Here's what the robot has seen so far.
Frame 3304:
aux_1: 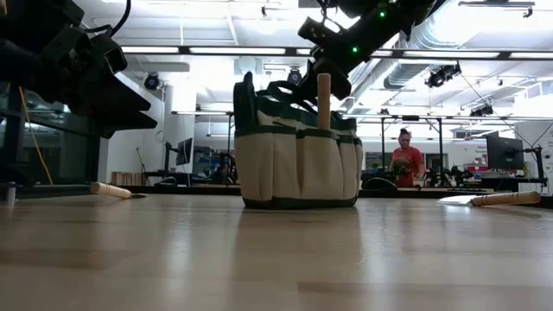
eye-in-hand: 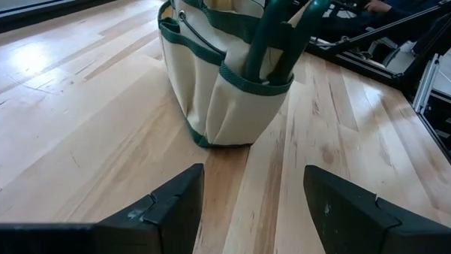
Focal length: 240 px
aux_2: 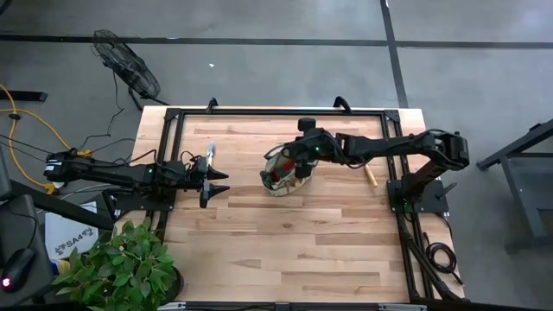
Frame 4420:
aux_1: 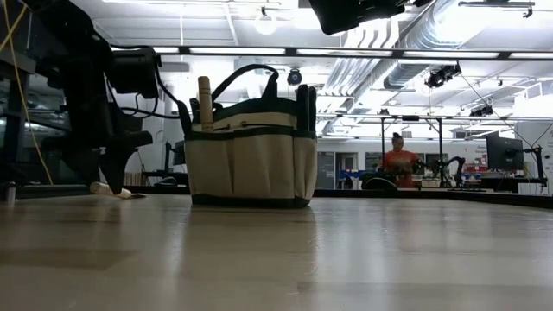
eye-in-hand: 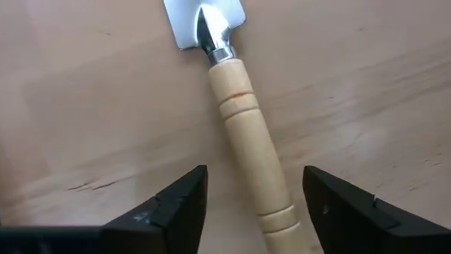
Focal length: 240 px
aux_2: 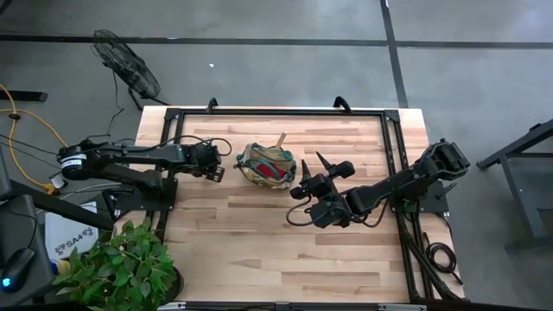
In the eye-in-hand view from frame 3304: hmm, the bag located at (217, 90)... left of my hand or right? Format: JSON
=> {"value": "left"}
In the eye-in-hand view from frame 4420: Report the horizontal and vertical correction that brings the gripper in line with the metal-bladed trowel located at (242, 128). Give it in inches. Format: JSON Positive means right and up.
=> {"right_in": -0.2, "up_in": 0.9}
